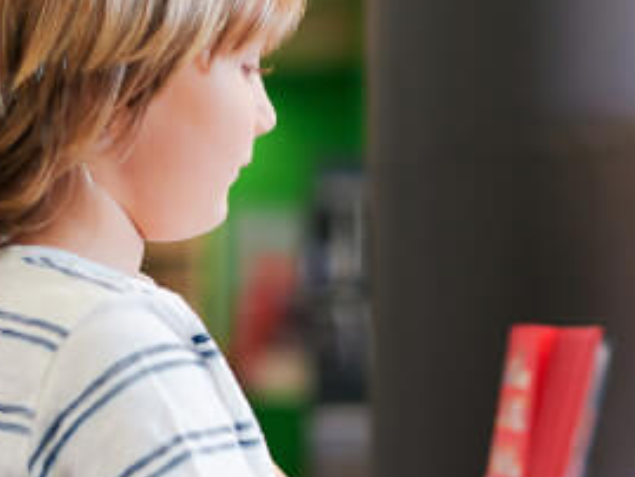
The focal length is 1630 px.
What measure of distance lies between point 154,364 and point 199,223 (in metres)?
0.19

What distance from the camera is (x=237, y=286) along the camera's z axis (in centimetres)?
1066

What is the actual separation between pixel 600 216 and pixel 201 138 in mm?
680

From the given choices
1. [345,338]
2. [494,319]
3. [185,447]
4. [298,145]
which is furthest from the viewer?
[298,145]

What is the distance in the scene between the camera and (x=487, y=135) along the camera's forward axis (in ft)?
5.34

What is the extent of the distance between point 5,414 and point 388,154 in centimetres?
85

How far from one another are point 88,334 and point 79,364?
0.06 feet

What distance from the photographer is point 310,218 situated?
33.2 feet

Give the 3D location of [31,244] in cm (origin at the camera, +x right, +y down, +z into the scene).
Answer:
(-17, 0, 99)

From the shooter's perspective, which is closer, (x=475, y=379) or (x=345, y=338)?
(x=475, y=379)

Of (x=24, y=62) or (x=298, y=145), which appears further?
(x=298, y=145)

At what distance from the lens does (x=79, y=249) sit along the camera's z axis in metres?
1.00

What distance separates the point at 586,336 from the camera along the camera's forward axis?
54.2 inches

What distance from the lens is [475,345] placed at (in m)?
1.63

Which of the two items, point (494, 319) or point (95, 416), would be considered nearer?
point (95, 416)

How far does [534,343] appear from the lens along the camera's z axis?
1.41 meters

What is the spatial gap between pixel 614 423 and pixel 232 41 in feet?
2.41

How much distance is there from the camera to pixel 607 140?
1.60 m

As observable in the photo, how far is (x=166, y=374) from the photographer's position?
2.87 feet

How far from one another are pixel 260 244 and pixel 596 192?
9.13 metres

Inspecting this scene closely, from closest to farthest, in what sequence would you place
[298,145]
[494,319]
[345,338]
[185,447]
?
[185,447] < [494,319] < [345,338] < [298,145]

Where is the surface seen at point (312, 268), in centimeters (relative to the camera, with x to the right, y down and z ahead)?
(-3, 18, 1020)

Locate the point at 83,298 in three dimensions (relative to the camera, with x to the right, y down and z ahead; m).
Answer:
(-0.13, 0.03, 0.91)
